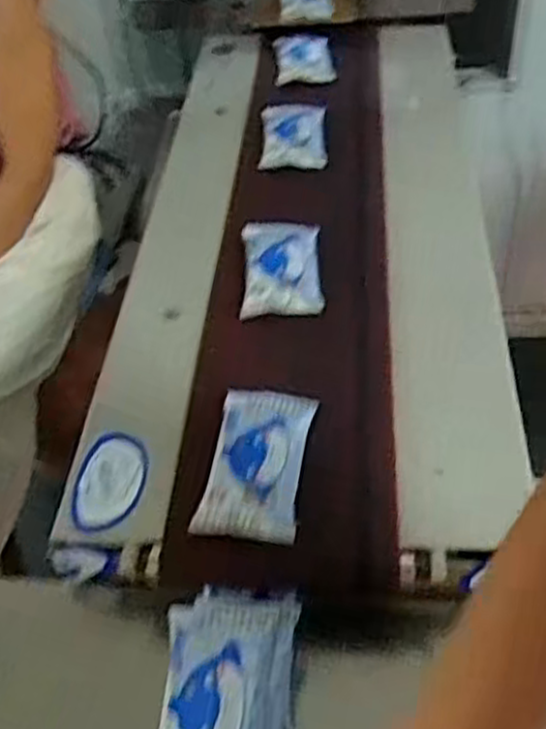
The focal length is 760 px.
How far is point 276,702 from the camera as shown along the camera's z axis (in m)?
0.591

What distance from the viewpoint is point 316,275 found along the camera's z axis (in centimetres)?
84.6

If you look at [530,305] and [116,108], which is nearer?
[116,108]

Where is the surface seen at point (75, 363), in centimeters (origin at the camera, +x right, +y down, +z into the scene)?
(-37.7, -0.4, 146.0)

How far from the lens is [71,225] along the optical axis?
110.5cm

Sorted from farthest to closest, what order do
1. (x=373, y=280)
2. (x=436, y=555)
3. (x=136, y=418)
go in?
1. (x=373, y=280)
2. (x=136, y=418)
3. (x=436, y=555)

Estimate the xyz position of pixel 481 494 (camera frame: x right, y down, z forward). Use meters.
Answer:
(0.187, 0.116, 0.682)

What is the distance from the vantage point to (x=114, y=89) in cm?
141.8

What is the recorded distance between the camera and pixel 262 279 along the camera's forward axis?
855 millimetres

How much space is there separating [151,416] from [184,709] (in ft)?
1.301

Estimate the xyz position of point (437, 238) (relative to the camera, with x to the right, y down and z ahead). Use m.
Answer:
(0.398, -0.304, 1.803)

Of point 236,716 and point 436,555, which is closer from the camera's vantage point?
point 236,716

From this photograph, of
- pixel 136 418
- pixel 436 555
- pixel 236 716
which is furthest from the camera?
pixel 136 418

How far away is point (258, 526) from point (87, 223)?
66.0cm

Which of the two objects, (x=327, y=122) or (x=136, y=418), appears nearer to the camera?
(x=136, y=418)

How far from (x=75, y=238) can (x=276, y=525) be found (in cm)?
63.6

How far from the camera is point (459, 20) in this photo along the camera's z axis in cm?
133.9

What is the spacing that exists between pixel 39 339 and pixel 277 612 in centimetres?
64.2

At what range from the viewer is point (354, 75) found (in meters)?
1.251

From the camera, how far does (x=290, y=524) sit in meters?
0.641

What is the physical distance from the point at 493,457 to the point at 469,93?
983mm

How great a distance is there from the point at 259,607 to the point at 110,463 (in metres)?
0.200

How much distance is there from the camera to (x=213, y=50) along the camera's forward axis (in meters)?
1.334
